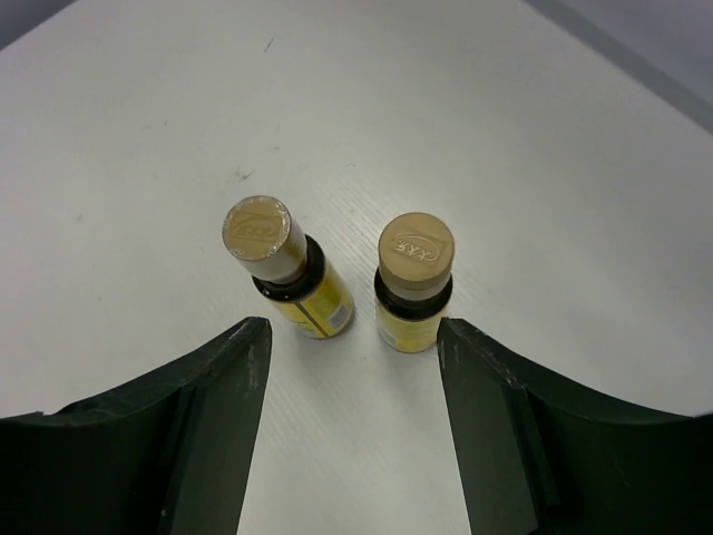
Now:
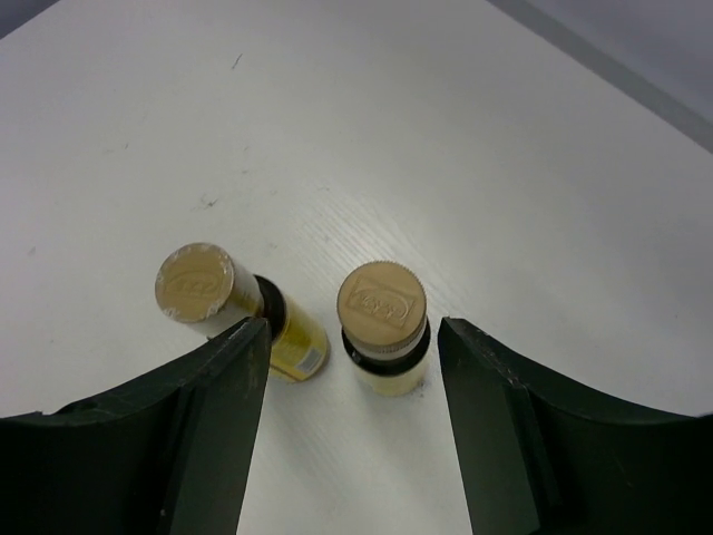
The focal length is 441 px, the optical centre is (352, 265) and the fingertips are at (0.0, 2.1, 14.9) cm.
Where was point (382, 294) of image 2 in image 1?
[417, 239]
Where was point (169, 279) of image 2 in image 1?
[234, 225]
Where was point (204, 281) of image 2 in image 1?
[264, 227]
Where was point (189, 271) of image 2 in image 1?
[251, 218]
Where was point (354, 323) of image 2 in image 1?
[392, 262]
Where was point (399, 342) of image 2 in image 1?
[430, 280]
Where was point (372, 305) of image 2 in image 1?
[408, 248]
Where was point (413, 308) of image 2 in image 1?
[443, 251]
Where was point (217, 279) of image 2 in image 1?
[276, 225]
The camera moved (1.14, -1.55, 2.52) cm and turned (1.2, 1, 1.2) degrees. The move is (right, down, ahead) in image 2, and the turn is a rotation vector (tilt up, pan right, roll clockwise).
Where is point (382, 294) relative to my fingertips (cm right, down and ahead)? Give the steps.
Match in image 1: (417, 239)
Lens distortion: small
Corrected for the turn = (417, 239) rotated by (-1.2, -1, -1.2) degrees = (409, 247)
Shift in y = 247 - 294 = -47 px
Pixels from centre = 247 - 265 = -18 px
Depth = (focal length * move down - pixels from centre * move ahead) / shift = (441 * (-1.55) - (-18) * 2.52) / (-47) = (-683.55 - (-45.36)) / (-47) = -638.19 / (-47) = 13.6 cm
Right of the camera = (x - centre x) * depth / focal length = (382 - 352) * 13.6 / 441 = 0.9 cm
Down from the camera = (y - centre y) * depth / focal length = (294 - 265) * 13.6 / 441 = 0.9 cm
Offset = (right, down, depth) - fingertips = (0.9, 0.9, 13.6) - (0.0, 2.1, 14.9) = (0.9, -1.2, -1.3) cm
Between the fingers? maybe
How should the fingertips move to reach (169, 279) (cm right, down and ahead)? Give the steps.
Match in image 1: (234, 225)
Lens distortion: small
Corrected for the turn = (234, 225) rotated by (-1.2, -1, -1.2) degrees = (225, 237)
Shift in x = 225 - 169 = 56 px
Pixels from centre = 225 - 352 = -127 px
Depth = (focal length * move right - pixels from centre * move ahead) / shift = (441 * 1.14 - (-127) * 2.52) / 56 = (502.74 - (-320.04)) / 56 = 822.78 / 56 = 14.7 cm
Right of the camera = (x - centre x) * depth / focal length = (169 - 352) * 14.7 / 441 = -6.1 cm
Down from the camera = (y - centre y) * depth / focal length = (279 - 265) * 14.7 / 441 = 0.5 cm
Offset = (right, down, depth) - fingertips = (-6.1, 0.5, 14.7) - (0.0, 2.1, 14.9) = (-6.1, -1.6, -0.2) cm
Between the fingers? no
